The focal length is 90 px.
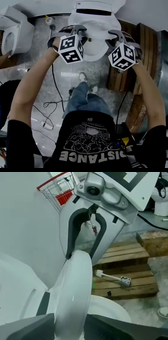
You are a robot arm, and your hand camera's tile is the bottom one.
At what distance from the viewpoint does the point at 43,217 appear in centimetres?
91.6

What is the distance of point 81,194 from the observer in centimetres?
12.6

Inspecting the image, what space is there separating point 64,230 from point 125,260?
3.013 feet

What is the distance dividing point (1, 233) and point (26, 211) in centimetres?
36.2

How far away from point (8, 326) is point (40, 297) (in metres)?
0.491

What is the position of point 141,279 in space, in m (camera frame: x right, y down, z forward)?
(0.583, 0.210, 0.791)

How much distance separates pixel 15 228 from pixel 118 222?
715mm

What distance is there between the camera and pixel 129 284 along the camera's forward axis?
0.751m

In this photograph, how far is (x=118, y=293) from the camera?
0.757 meters

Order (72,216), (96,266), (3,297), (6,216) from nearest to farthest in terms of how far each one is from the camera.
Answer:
(72,216), (3,297), (6,216), (96,266)

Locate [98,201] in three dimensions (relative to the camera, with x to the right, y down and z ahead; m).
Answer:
(0.024, -0.083, 0.128)

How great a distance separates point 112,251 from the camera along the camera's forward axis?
1.080 meters

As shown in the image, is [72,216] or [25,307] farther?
[25,307]

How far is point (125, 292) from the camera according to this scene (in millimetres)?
748

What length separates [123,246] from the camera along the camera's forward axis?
1.080 meters

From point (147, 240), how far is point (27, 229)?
4.087ft

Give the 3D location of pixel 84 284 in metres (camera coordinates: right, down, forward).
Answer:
(0.001, 0.035, 0.102)

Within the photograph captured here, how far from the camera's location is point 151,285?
71.1cm

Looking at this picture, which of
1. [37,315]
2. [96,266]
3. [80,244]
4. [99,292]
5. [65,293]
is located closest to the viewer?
[65,293]

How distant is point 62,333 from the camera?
73 mm

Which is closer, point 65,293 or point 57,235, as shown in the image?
point 65,293

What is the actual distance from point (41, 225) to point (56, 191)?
103.6cm

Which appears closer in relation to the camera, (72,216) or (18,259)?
(72,216)
